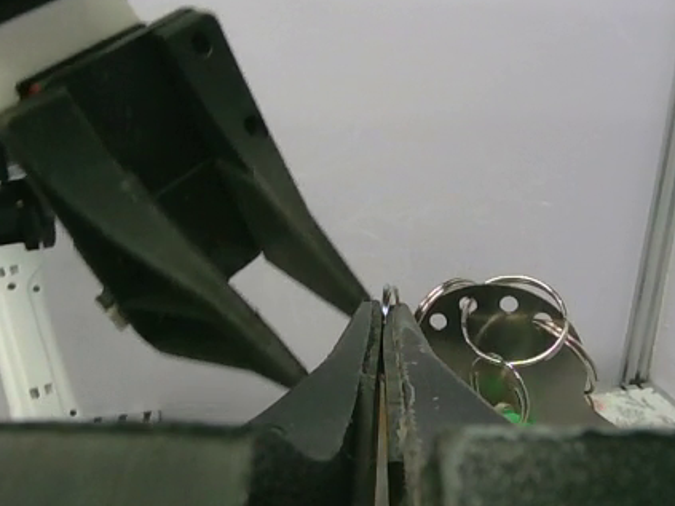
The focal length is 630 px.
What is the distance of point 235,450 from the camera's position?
3.4cm

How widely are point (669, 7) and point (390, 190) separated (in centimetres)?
45.8

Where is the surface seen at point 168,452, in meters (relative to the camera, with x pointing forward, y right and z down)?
(0.035, -0.009, 0.011)

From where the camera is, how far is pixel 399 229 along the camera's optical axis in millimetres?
828

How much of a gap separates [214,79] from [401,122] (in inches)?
23.33

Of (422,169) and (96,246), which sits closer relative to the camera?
(96,246)

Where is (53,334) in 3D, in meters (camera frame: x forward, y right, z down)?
(0.530, -0.231, 0.066)

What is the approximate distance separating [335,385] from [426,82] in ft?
2.38

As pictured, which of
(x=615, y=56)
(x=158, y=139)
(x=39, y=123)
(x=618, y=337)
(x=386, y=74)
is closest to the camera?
(x=39, y=123)

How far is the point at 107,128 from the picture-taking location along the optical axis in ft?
0.69

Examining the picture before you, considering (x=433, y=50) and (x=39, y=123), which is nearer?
(x=39, y=123)

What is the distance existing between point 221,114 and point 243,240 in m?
0.06

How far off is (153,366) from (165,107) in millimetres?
658

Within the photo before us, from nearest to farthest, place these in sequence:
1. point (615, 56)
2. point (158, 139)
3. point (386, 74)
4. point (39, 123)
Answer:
point (39, 123) < point (158, 139) < point (386, 74) < point (615, 56)

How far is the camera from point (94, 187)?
0.20 metres

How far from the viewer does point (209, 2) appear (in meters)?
0.70

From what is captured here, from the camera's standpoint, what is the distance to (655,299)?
0.93 m

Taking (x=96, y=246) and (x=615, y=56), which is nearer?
(x=96, y=246)

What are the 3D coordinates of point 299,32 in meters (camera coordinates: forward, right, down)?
(0.726, -0.044, -0.256)

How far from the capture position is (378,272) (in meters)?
0.84

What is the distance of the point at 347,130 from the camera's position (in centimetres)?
77.3

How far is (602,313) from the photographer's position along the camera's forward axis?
0.94m

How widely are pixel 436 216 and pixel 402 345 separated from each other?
73.3cm
